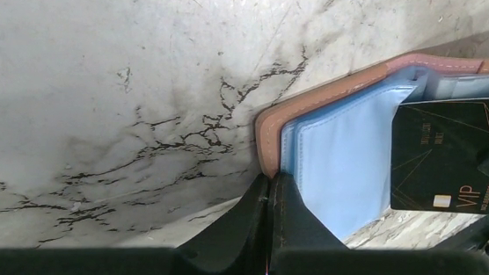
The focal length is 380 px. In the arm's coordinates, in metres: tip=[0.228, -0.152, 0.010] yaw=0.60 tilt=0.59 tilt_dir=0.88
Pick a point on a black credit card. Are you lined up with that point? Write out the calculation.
Black credit card: at (451, 151)
Going straight down, the gripper lands at: (268, 176)
Error right in the picture ~ 0.086 m
Error up in the picture ~ -0.011 m (measured parallel to the ground, though from here the point appears above the landing spot)
Picture right, in the arm's axes = (cos(yaw), sin(yaw)) = (cos(0.60), sin(0.60)) = (0.825, 0.565)
Picture up, in the arm's axes = (-sin(yaw), cos(yaw)) = (-0.565, 0.825)
Move = error right * picture right + error up * picture up = 0.086 * (0.825, 0.565) + (-0.011) * (-0.565, 0.825) = (0.077, 0.040) m
Target = tip + move = (0.228, -0.152) + (0.077, 0.040) = (0.305, -0.112) m
Distance to move = sqrt(0.077**2 + 0.040**2) = 0.087 m
Lined up (within 0.02 m)? 0.087 >= 0.02, so no
